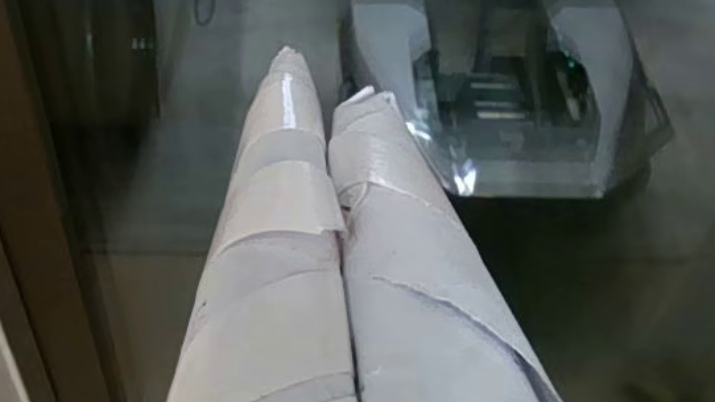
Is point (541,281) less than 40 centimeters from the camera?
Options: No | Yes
No

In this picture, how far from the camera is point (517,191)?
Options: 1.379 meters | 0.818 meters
0.818 meters

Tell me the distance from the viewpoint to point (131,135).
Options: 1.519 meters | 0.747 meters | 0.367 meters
0.747 meters

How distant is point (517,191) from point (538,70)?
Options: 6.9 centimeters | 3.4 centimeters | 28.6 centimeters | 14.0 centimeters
14.0 centimeters

